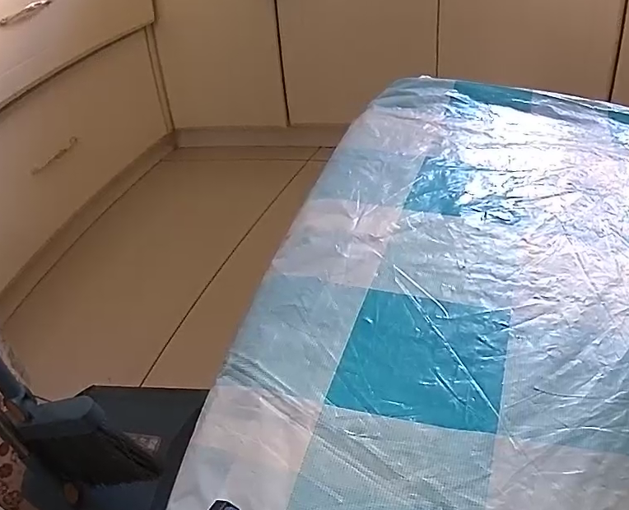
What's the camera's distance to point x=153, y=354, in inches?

The camera sees point x=153, y=354 at a depth of 32.2 in.

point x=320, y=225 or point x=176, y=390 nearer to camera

For point x=320, y=225 versus point x=176, y=390, closer to the camera is point x=320, y=225.

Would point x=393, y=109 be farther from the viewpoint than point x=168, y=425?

No

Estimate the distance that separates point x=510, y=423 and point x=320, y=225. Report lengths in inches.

The actual distance between point x=510, y=423 and point x=320, y=225 is close to 5.0 in.

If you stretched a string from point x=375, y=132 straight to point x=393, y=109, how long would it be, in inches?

Point x=375, y=132 and point x=393, y=109 are 1.4 in apart.

